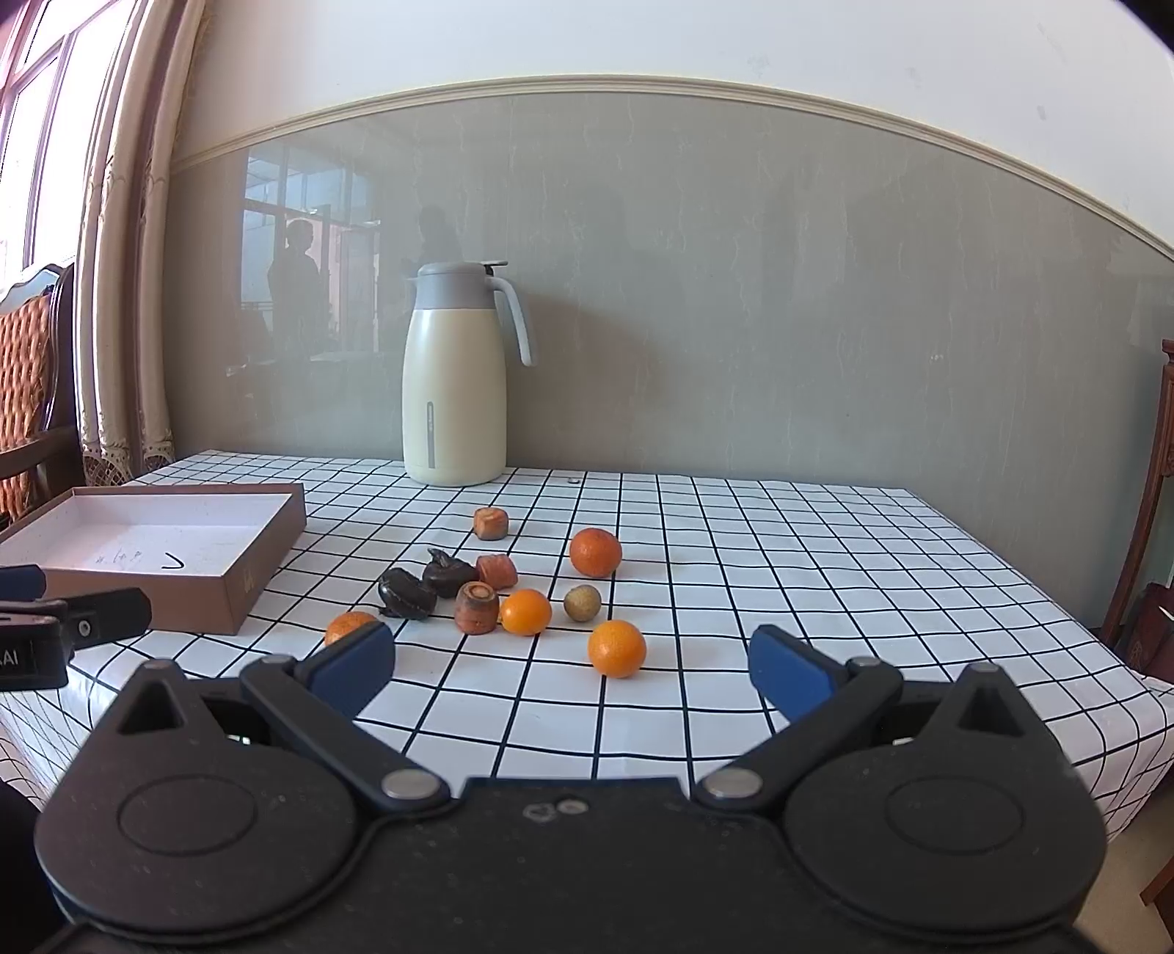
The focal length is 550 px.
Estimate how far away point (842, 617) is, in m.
0.385
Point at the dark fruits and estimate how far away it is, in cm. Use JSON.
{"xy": [408, 593], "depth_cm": 36.1}
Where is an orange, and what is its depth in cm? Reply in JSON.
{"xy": [617, 648], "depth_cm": 31.1}
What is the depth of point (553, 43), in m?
0.600
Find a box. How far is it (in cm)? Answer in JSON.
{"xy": [158, 547], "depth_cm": 43.2}
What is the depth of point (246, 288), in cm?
74.2
